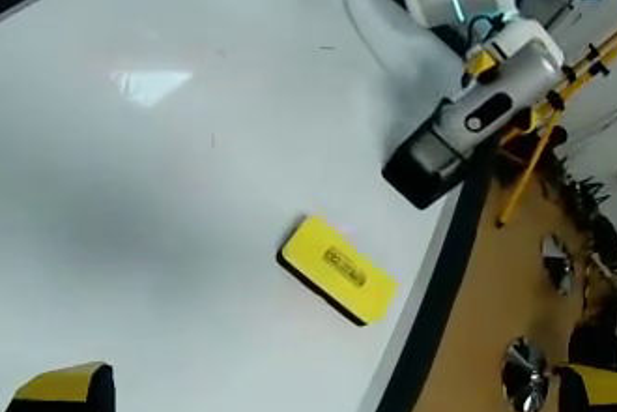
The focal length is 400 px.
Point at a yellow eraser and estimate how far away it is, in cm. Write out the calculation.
Position in the image: (316, 253)
Edges: (292, 234), (386, 308)
Size in the image = sqrt((386 - 292)^2 + (308 - 234)^2) = 120 px
Physical size ≈ 11.0 cm
Distance from the camera = focal length * physical size / size in the image = 400 * 11.0 / 120 = 36.7 cm
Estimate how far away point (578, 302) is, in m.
2.011
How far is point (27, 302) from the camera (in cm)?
22.4
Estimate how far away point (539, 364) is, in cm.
154.3
